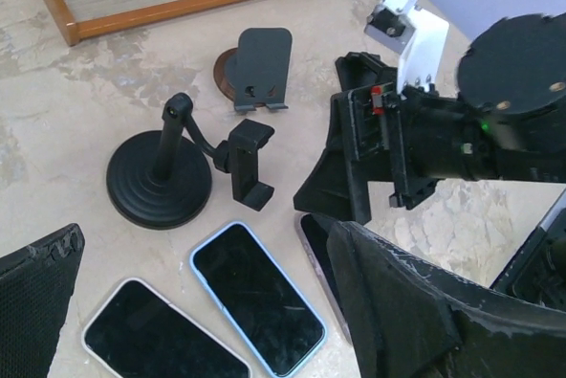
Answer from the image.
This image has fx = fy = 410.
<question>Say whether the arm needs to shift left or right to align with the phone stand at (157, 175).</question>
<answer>Left</answer>
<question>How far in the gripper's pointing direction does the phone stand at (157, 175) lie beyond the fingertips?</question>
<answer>19.6 cm</answer>
